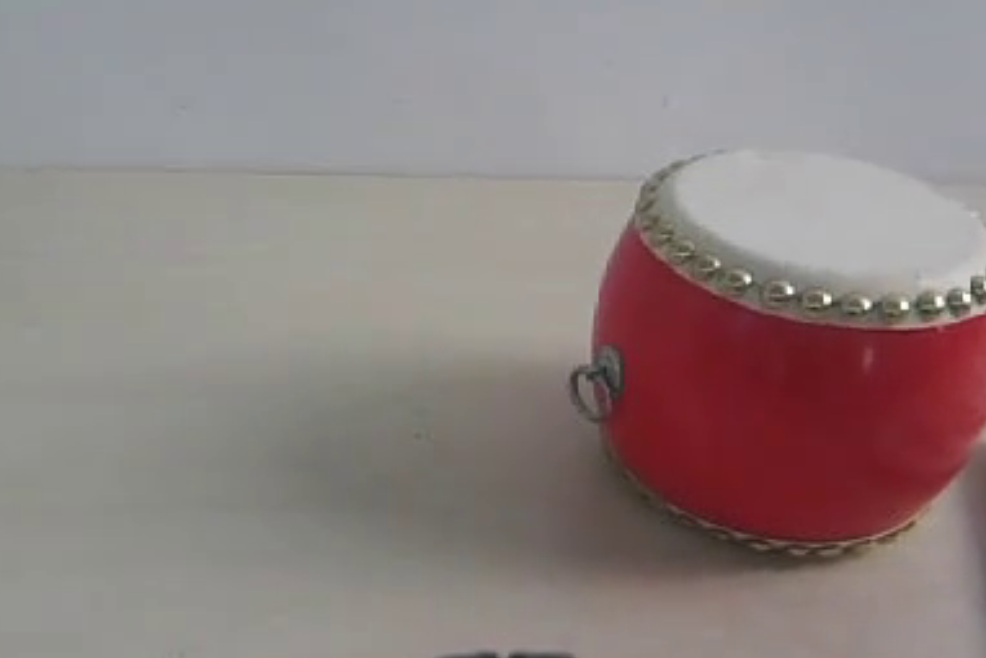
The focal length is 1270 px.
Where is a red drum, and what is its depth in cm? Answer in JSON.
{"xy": [791, 383], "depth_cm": 38.9}
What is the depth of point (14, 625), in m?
0.380
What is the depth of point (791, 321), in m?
0.382
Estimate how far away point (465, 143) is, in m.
0.687
